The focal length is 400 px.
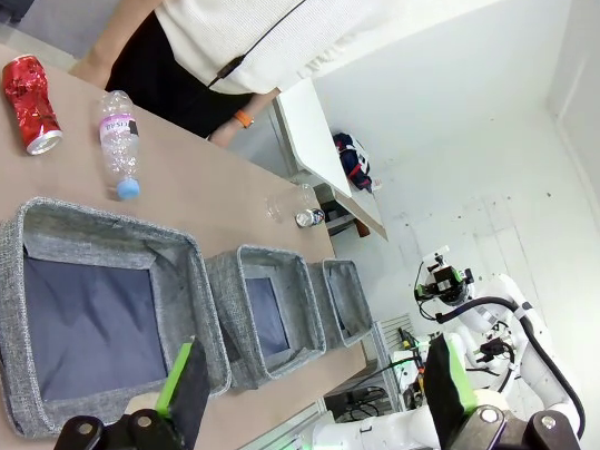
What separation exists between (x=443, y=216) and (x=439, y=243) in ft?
0.85

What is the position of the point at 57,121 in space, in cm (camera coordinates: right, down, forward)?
(-30.5, -13.3, 43.4)

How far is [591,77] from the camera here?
86.23 inches

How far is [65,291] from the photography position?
0.40m

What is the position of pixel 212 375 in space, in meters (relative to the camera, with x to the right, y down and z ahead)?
(-0.118, 0.202, 0.507)

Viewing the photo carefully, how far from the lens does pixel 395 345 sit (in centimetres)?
223.5

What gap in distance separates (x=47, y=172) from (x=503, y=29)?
274.5cm

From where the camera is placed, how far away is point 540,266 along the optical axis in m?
3.25

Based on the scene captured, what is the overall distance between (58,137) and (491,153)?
3855 mm

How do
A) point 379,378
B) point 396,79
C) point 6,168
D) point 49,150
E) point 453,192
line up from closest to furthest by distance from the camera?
point 6,168
point 49,150
point 379,378
point 396,79
point 453,192

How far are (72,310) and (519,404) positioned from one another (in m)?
3.78

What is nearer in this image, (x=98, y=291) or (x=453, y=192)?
(x=98, y=291)

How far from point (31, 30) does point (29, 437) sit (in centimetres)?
186.4

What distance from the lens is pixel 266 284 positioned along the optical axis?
2.753 feet

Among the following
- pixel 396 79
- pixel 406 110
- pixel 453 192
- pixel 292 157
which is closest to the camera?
pixel 292 157

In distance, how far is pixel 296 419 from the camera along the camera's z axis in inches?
39.55

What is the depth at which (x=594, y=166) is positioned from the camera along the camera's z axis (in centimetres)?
276.8

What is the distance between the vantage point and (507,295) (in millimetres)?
975

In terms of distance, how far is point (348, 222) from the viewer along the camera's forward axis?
11.960 feet

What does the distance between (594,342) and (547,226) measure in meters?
1.20

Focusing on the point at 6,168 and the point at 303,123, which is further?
the point at 303,123

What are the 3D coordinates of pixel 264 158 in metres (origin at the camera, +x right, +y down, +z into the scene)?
(-0.262, -0.490, 2.946)

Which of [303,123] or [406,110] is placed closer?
[303,123]
